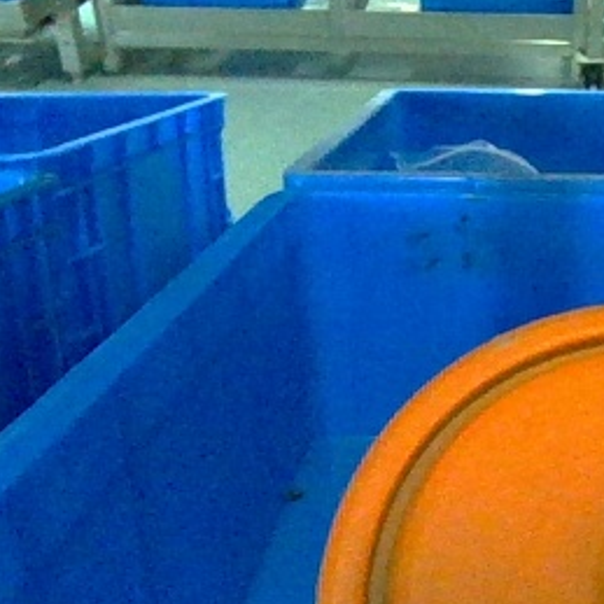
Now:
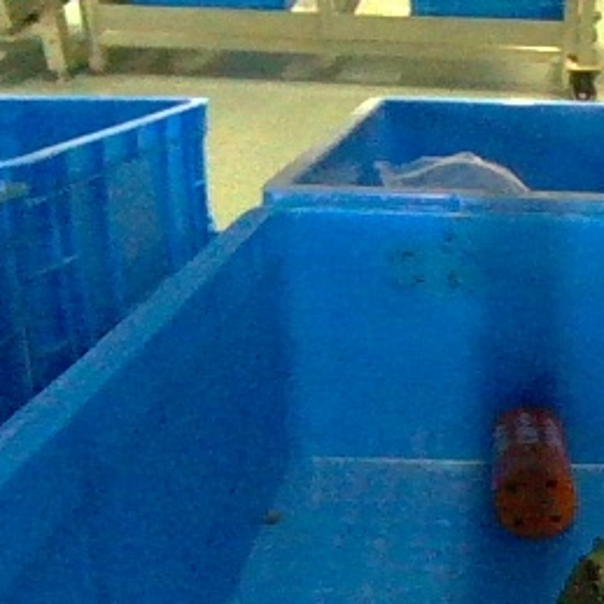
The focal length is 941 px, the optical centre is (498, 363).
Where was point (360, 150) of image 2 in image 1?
[375, 139]
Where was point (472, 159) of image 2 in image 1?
[485, 147]
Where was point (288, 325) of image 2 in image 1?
[309, 306]
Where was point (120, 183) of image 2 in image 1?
[142, 175]
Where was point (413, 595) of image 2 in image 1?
hidden
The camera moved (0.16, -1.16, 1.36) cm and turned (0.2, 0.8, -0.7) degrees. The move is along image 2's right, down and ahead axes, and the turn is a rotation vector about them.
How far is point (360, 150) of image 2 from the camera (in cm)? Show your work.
Match in image 1: (375, 139)
Lens distortion: small
Corrected for the turn = (375, 139) rotated by (-0.2, -0.8, 0.7) degrees = (364, 140)
Parallax in y = 140 - 150 = -10 px
Pixels from centre = 140 - 363 = -223 px
Depth = (focal length · move down - pixels from centre · move ahead) / parallax = (941 · (-1.16) - (-223) · 1.36) / (-10) = (-1091.56 - (-303.28)) / (-10) = -788.28 / (-10) = 78.8 cm
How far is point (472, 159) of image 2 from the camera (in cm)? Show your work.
Match in image 1: (485, 147)
Lens distortion: small
Corrected for the turn = (485, 147) rotated by (-0.2, -0.8, 0.7) degrees = (474, 150)
Parallax in y = 150 - 159 = -9 px, too small to triangulate
Estimated depth ≈ 77.1 cm
